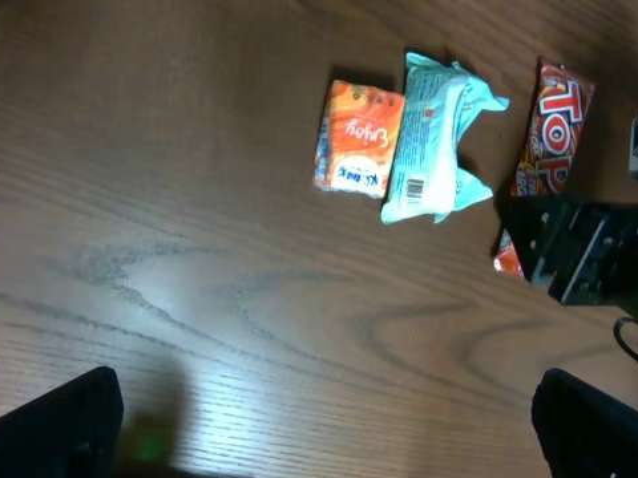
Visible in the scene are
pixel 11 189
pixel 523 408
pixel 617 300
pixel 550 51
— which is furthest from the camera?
pixel 523 408

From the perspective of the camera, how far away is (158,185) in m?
0.31

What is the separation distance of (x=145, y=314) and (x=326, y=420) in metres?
0.17

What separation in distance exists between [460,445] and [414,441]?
1.91 inches

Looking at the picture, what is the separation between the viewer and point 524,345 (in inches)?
15.57

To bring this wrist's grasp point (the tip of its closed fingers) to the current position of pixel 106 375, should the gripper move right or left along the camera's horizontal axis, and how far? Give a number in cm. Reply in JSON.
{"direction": "left", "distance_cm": 4.6}

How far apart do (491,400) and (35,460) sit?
0.40 meters

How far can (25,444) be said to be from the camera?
0.07 meters

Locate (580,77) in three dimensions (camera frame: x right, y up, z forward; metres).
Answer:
(0.218, 0.135, 0.353)

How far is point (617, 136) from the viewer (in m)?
0.38

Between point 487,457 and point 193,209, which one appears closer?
point 193,209

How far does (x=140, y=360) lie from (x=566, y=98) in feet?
1.28

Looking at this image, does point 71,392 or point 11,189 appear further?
point 11,189

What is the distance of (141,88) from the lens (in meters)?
0.30

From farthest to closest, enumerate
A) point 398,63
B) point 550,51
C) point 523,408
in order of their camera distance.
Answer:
point 523,408 > point 550,51 > point 398,63

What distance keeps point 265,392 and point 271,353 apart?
0.03 m

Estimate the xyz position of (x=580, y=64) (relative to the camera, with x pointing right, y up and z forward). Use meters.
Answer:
(0.222, 0.149, 0.361)

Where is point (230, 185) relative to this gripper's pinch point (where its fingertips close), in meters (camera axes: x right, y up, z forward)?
(-0.066, 0.074, 0.224)

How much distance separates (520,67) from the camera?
350 mm

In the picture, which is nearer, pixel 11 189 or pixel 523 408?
pixel 11 189

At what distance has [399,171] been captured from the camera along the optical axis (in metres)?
0.32

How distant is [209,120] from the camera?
12.17 inches

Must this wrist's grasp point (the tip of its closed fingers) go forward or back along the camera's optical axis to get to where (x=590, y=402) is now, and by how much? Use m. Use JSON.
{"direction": "back", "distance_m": 0.020}

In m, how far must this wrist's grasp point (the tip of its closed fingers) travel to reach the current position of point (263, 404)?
0.28

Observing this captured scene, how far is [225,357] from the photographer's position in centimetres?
34.0

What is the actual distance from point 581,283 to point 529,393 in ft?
0.59

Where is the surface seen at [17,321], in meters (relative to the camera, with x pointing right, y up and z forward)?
(-0.212, -0.059, 0.305)
